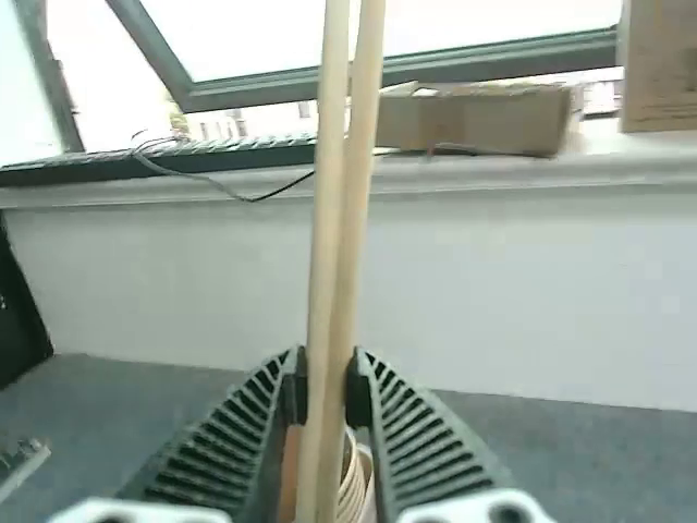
Of the two, point (7, 416) and the white wall seen at (523, 294), the one nearest the camera is the white wall seen at (523, 294).
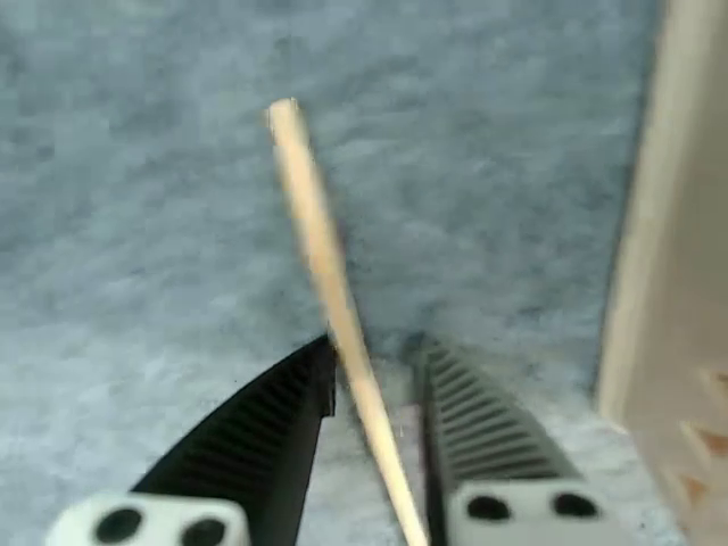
Of the two, point (631, 414) and point (60, 511), the one nearest the camera is point (631, 414).
